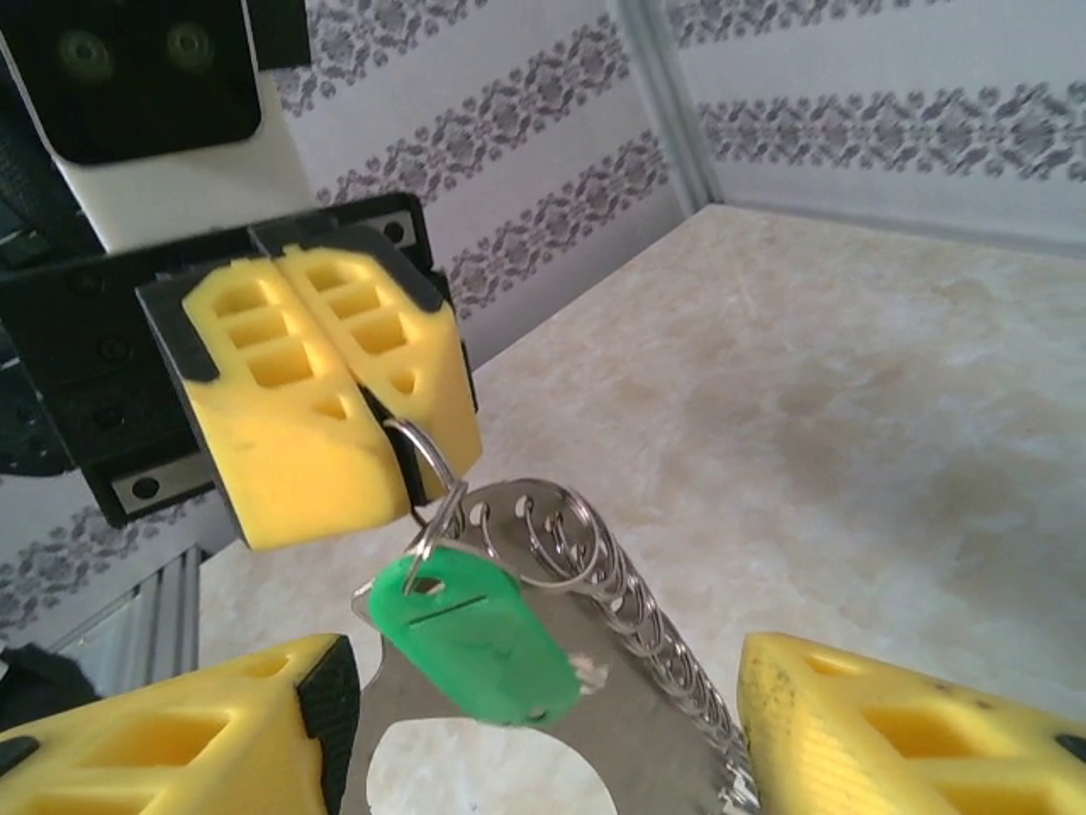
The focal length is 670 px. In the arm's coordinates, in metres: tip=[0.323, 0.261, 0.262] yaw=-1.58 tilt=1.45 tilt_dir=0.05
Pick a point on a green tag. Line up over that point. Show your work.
Green tag: at (465, 627)
Spot straight below the gripper: below the image
Gap right in the image: about -0.016 m
Gap up in the image: about 0.015 m
Image right, in the arm's axes = (cos(yaw), sin(yaw)) = (cos(-1.58), sin(-1.58)) = (-0.009, -1.000)
Image up, in the arm's axes = (-sin(yaw), cos(yaw)) = (1.000, -0.009)
Move = gap right * image right + gap up * image up = -0.016 * (-0.009, -1.000) + 0.015 * (1.000, -0.009) = (0.015, 0.016) m
New position = tip + move = (0.323, 0.261) + (0.015, 0.016) = (0.338, 0.277) m
Distance to move = sqrt(0.015^2 + 0.016^2) = 0.022 m
Lined up before the move (within 0.02 m)? 0.022 >= 0.02, so no
